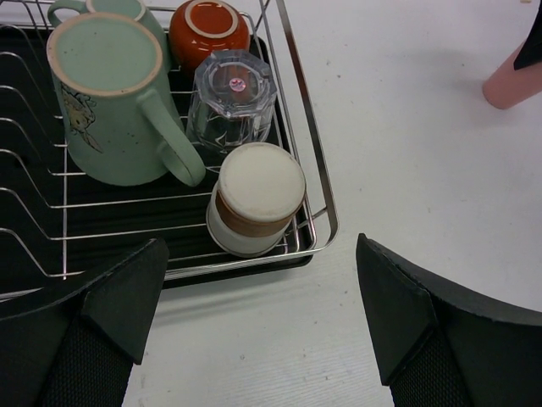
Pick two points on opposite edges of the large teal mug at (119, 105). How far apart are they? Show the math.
Real size ≈ 8.9 cm
Opposite edges: (63, 124), (169, 89)
Size in the image = √((169 − 63)² + (124 − 89)²) = 112 px
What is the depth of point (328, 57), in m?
0.496
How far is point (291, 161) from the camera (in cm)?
25.5
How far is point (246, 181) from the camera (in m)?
0.238
